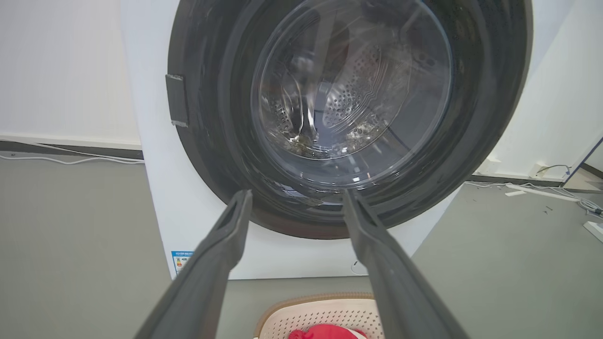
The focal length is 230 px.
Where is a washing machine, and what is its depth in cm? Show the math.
Pixel: (311, 98)
Opposite edges: (141, 139), (497, 139)
Span in pixels = 497 - 141 = 356 px
True span ≈ 53.5 cm
Depth = focal length · true span / span in pixels = 230 · 53.5 / 356 = 34.6 cm
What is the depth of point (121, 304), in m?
0.46
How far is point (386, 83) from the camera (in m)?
0.36
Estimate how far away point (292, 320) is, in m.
0.42
